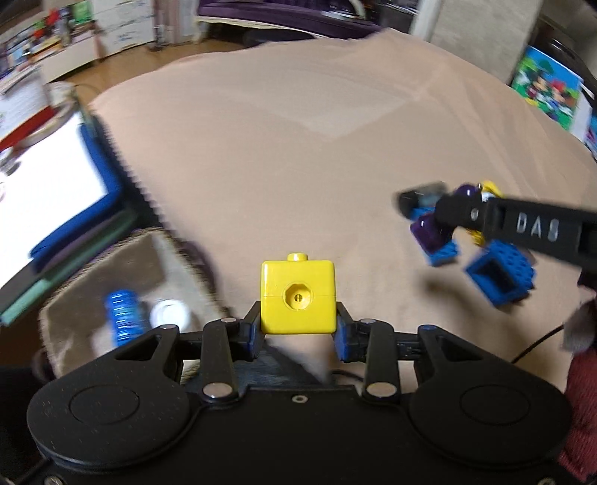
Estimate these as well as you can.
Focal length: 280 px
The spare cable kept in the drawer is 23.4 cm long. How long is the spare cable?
The spare cable is 23.4 cm long.
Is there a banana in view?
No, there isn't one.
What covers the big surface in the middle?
A plain beige cloth or sheet.
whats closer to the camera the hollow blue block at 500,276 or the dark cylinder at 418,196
The hollow blue block is in front.
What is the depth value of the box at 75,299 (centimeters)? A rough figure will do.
Its depth is about 27 centimetres.
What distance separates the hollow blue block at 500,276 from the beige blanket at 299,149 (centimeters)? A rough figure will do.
That's roughly 29 centimetres.
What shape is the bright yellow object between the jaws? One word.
Cube
